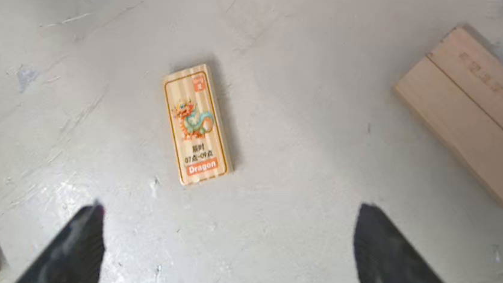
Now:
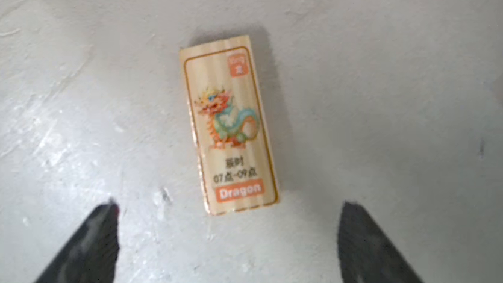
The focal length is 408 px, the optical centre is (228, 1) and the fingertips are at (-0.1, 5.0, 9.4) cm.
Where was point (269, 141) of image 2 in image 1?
[220, 132]
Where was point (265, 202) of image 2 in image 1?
[219, 173]
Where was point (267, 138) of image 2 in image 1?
[219, 130]
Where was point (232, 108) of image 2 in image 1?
[196, 112]
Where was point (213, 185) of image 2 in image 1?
[184, 165]
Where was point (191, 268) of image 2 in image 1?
[174, 231]
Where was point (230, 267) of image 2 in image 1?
[201, 228]
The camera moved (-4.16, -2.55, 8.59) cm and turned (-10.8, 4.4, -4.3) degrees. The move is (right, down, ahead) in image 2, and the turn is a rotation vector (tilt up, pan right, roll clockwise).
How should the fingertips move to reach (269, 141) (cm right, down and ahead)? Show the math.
Match in image 1: (220, 132)
Lens distortion: small
Without the rotation = (220, 132) rotated by (10.8, -4.4, 4.3) degrees = (183, 50)
Parallax in y = 50 − 141 = -91 px
Pixels from centre = 50 − 1 = 49 px
Depth = (focal length × move down − pixels from centre × move ahead) / parallax = (408 × (-2.55) − 49 × 8.59) / (-91) = (-1040.4 − 420.91) / (-91) = -1461.31 / (-91) = 16.1 cm
Right of the camera ≈ 1.6 cm
Down from the camera ≈ 5.1 cm
Offset = (right, down, depth) − fingertips = (1.6, 5.1, 16.1) − (-0.1, 5.0, 9.4) = (1.7, 0.1, 6.7) cm
Between the fingers? no
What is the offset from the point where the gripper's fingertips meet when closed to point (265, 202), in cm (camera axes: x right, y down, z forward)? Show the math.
Match in image 1: (219, 173)
Lens distortion: small
Without the rotation = (219, 173) rotated by (10.8, -4.4, 4.3) degrees = (179, 87)
Parallax in y = 87 − 202 = -115 px
Pixels from centre = 87 − 1 = 86 px
Depth = (focal length × move down − pixels from centre × move ahead) / parallax = (408 × (-2.55) − 86 × 8.59) / (-115) = (-1040.4 − 738.74) / (-115) = -1779.14 / (-115) = 15.5 cm
Right of the camera ≈ 1.4 cm
Down from the camera ≈ 7.1 cm
Offset = (right, down, depth) − fingertips = (1.4, 7.1, 15.5) − (-0.1, 5.0, 9.4) = (1.5, 2.1, 6.1) cm
Between the fingers? no
